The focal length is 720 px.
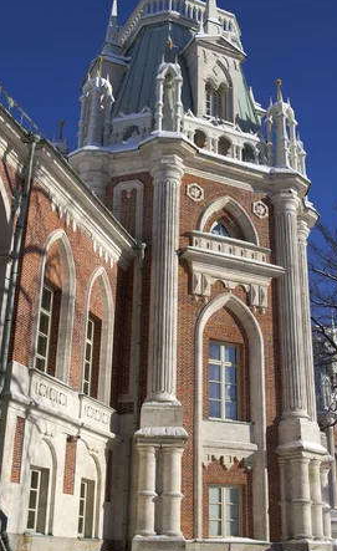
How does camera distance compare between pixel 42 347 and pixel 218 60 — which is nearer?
pixel 42 347

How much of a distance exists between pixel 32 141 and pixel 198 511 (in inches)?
388

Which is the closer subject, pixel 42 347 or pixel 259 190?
pixel 42 347

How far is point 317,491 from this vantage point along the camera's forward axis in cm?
1958

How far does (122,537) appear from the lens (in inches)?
679

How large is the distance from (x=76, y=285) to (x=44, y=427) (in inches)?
145

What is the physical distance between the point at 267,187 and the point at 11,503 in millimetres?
13216

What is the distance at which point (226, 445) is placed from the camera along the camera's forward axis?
1883 cm

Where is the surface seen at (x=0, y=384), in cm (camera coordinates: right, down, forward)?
(-299, 195, 1290)

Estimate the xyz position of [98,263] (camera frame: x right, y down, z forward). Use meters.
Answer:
(-1.76, -0.32, 18.14)

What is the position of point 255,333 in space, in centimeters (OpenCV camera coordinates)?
(248, 166, 2040)

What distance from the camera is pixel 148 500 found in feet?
56.1

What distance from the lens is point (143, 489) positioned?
1721 cm

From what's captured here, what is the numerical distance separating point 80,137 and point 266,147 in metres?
6.12

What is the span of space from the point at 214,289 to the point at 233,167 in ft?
13.2

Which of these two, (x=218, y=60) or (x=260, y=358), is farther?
(x=218, y=60)

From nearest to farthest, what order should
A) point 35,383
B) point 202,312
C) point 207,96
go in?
point 35,383, point 202,312, point 207,96

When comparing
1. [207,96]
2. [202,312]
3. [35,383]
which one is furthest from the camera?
[207,96]

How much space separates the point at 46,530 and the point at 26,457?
1687mm

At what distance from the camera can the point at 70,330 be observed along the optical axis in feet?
52.8

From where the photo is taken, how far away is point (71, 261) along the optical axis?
16.5 metres

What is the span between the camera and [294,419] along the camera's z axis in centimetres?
1957

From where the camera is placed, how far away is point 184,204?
20.7 meters
